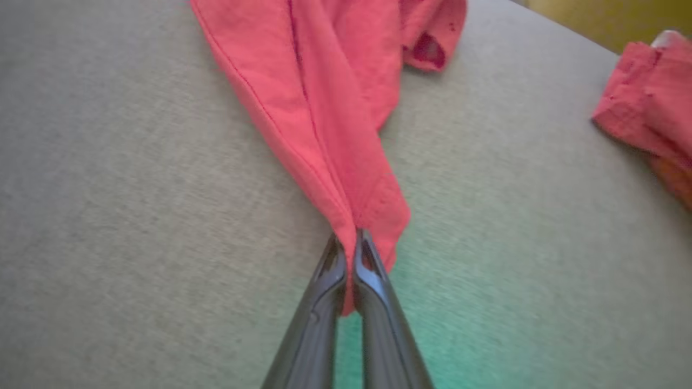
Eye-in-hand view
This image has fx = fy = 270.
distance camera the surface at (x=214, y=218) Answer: 0.112 m
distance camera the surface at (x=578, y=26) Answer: 0.382 m
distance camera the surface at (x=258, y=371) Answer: 0.097 m
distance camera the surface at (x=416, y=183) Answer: 0.132 m
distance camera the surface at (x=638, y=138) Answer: 0.152 m
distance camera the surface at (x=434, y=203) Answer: 0.129 m
